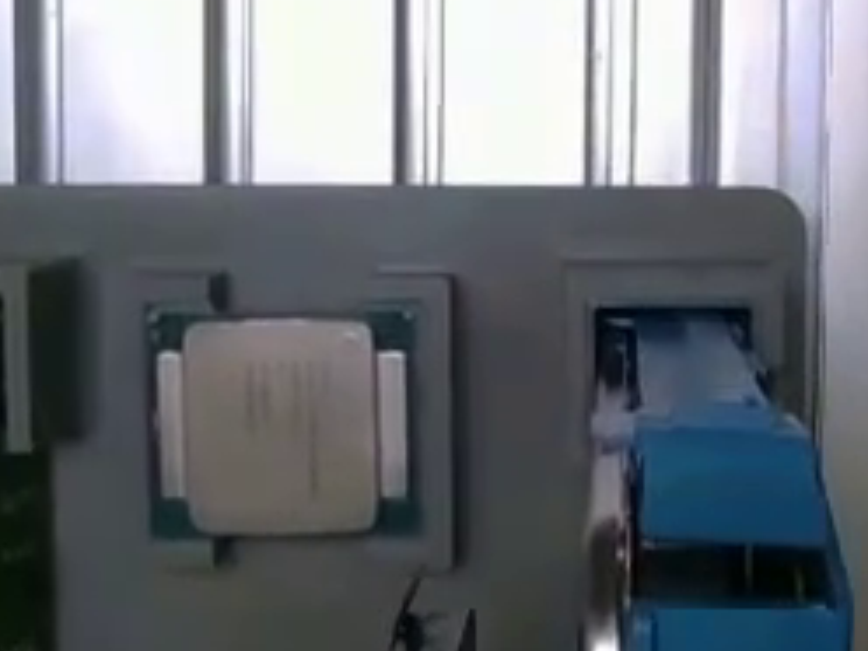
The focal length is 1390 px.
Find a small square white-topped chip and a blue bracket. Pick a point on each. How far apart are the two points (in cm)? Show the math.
Small square white-topped chip: at (278, 393), depth ≈ 26.7 cm
Blue bracket: at (736, 628), depth ≈ 13.1 cm
Difference across the image ≈ 7.5 cm
Depth difference = 26.7 - 13.1 = 13.6 cm
Distance = √(difference across the image² + depth difference²) = √(7.5² + 13.6²) = 15.5 cm
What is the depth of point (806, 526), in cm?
13.6
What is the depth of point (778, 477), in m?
0.141
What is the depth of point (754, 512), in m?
0.138
